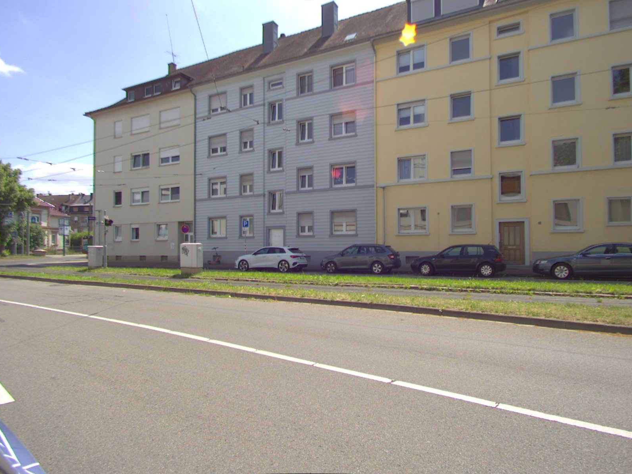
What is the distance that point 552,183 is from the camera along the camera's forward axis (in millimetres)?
19662

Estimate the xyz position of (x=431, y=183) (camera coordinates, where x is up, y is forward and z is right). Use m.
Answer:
(2.91, 22.24, 6.50)

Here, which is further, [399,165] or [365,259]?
[399,165]

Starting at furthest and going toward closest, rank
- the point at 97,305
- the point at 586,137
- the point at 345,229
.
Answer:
the point at 345,229, the point at 586,137, the point at 97,305

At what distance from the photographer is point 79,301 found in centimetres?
1078

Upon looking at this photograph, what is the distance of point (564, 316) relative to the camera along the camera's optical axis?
7.07 metres

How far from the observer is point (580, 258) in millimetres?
15385

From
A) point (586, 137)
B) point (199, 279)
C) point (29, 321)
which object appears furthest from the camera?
point (586, 137)

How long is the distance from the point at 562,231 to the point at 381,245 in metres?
9.17

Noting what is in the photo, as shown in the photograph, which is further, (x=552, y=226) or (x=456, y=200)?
(x=456, y=200)

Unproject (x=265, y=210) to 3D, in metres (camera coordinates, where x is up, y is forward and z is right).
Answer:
(1.80, 27.52, -3.55)

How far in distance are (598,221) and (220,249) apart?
23.0 meters

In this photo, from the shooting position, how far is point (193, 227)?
3040 cm

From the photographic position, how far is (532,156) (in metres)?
20.1

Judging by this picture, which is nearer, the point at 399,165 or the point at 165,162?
the point at 399,165

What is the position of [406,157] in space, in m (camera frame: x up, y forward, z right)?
(4.49, 22.96, 5.25)

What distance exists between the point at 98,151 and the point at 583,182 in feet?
123

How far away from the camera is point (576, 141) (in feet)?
63.3

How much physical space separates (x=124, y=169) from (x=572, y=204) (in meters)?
33.2

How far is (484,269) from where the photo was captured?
16799mm

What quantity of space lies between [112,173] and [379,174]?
2486 centimetres

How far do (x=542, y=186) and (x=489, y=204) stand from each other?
2.52m

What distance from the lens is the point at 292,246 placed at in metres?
26.3
